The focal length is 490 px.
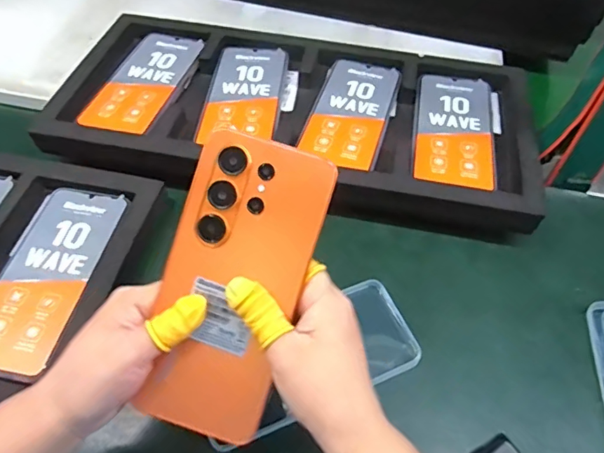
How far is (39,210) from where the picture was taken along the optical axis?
45.8 cm

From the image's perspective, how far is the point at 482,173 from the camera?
45.4 centimetres

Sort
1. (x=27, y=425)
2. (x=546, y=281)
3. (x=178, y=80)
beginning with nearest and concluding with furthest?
(x=27, y=425), (x=546, y=281), (x=178, y=80)

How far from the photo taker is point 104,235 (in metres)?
0.435

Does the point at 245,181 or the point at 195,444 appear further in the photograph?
the point at 195,444

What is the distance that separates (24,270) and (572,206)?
0.513 meters

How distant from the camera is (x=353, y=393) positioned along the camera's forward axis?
250 millimetres

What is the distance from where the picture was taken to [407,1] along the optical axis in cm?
62.9

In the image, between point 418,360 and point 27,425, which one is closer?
point 27,425

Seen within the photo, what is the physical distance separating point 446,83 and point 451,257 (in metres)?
0.208

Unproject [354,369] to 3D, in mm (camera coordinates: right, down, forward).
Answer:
(27, 74, 254)

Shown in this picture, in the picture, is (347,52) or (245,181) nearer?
(245,181)

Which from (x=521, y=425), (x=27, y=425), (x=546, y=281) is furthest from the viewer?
(x=546, y=281)

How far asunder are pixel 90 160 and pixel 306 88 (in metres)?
0.243

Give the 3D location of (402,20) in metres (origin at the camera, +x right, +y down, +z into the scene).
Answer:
(0.137, -0.281, 0.652)

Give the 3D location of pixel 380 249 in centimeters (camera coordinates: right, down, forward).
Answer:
(7.4, 2.1, 45.7)

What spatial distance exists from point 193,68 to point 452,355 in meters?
0.407

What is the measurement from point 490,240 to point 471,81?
0.634 ft

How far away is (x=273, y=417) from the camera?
36.0cm

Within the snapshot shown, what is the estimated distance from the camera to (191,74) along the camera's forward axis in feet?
1.801

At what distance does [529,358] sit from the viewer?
15.39 inches

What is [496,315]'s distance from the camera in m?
0.413

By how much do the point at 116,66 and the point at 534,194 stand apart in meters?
0.458
